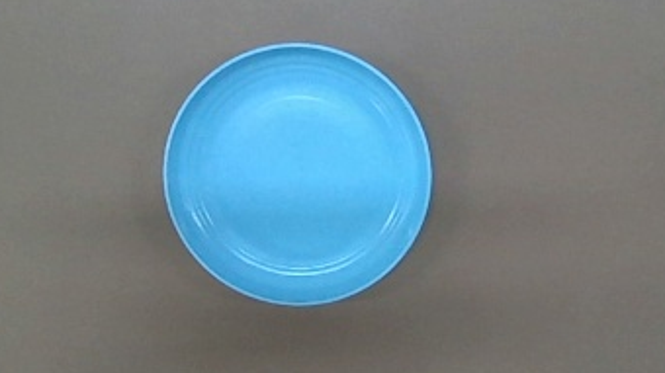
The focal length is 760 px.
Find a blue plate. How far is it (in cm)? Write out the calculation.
Position in the image: (296, 163)
Edge pixels: (165, 173), (431, 173)
Apparent size = 431 - 165 = 266 px
Actual size ≈ 19.7 cm
Depth = focal length * actual size / apparent size = 760 * 19.7 / 266 = 56.3 cm
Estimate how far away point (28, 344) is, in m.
0.604
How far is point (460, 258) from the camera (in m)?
0.600
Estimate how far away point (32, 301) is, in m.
0.597
